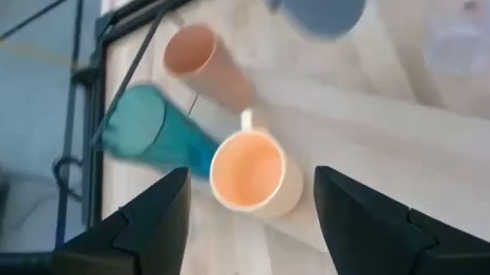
[request] Which way would a fan aimed from the blue cup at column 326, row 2 at the orange mug at column 205, row 79 push the air, left or right as seen by the camera?
[reply] left
[request] Which statement about distance from the camera is true: the blue cup is nearer or the orange mug at column 205, row 79 is nearer?
[reply] the blue cup is nearer
[request] Passing an item from the spot of the blue cup to the spot of the orange mug at column 205, row 79, which image direction does it move: left or right?
[reply] left
[request] If the camera were focused on the orange mug at column 205, row 79, would switching to the blue cup mean focusing nearer?
[reply] yes
